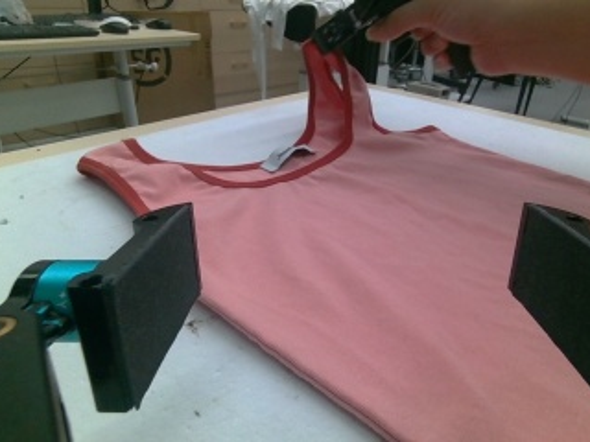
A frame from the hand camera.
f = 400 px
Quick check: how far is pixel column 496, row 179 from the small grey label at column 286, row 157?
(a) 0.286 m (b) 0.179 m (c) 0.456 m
(b) 0.179 m
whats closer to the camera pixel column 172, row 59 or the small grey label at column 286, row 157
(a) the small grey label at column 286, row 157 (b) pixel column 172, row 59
(a) the small grey label at column 286, row 157
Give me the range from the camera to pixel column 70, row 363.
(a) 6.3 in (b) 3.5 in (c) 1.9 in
(a) 6.3 in
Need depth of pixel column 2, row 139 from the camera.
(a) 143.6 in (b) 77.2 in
(b) 77.2 in
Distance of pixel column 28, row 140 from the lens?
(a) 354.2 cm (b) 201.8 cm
(b) 201.8 cm
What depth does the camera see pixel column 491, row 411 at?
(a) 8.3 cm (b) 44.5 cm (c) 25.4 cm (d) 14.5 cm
(d) 14.5 cm
